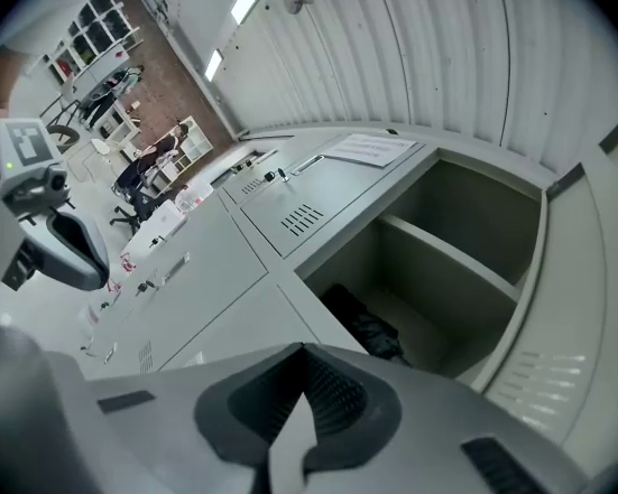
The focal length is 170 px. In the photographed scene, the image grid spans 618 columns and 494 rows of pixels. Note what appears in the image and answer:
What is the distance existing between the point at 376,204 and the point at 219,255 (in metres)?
0.318

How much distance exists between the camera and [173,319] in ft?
0.872

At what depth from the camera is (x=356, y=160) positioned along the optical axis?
362 mm

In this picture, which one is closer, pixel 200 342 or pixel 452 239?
pixel 200 342

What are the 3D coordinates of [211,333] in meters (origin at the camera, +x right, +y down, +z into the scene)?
(-0.149, 0.130, 0.219)

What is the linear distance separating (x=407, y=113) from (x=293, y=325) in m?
1.700

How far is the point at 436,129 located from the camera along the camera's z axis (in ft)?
3.251

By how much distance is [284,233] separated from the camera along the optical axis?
29.5 cm

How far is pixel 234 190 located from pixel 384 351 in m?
0.581

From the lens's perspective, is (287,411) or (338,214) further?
(338,214)

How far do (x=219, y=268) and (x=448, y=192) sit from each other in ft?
1.738

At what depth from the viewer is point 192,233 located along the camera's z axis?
18.16 inches

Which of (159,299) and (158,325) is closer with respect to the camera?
(158,325)

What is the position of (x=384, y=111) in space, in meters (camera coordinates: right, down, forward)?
(0.667, -1.217, 1.223)

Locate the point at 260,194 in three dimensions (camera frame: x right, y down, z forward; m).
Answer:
(-0.127, -0.140, 0.429)

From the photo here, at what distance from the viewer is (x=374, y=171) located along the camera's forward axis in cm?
31.5

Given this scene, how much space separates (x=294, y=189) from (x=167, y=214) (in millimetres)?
1920

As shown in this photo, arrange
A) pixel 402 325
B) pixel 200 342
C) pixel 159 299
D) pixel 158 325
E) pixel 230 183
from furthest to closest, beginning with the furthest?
pixel 230 183, pixel 402 325, pixel 159 299, pixel 158 325, pixel 200 342

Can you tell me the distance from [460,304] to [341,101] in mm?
2099

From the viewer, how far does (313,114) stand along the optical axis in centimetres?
196.2

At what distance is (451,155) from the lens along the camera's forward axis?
11.03 inches

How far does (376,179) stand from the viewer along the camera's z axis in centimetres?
29.8

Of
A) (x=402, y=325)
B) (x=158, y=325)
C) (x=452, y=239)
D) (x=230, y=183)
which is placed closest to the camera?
(x=158, y=325)
